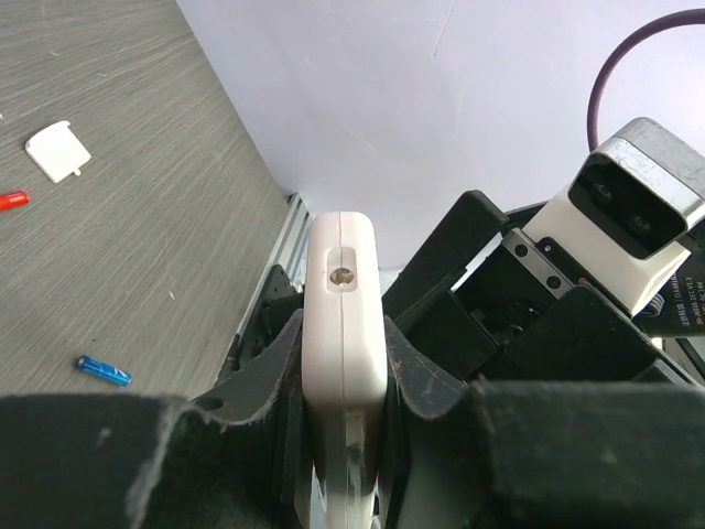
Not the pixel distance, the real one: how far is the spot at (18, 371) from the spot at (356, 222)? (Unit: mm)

Approx. 285 mm.

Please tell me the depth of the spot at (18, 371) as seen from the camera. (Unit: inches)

Approx. 10.7 in.

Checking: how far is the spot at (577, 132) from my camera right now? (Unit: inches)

Approx. 27.3 in.

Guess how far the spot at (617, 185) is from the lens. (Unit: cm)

Approx. 15.9 cm.

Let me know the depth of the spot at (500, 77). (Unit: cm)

Approx. 65.0 cm.

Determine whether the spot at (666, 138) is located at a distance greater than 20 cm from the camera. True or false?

False.

